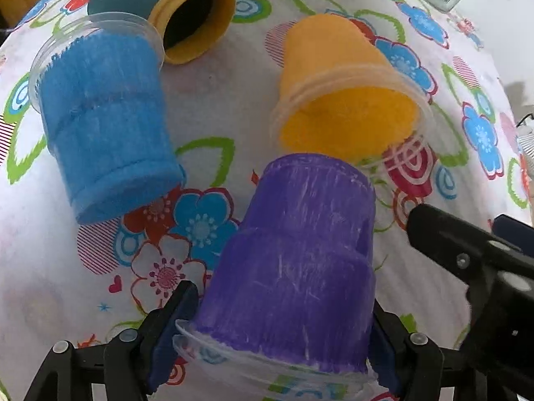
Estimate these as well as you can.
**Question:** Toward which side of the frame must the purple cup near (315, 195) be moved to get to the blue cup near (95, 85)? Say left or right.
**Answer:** Left

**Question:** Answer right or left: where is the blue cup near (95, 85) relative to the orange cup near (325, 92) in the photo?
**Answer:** Left

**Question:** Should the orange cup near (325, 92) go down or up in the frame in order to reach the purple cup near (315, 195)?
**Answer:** Down

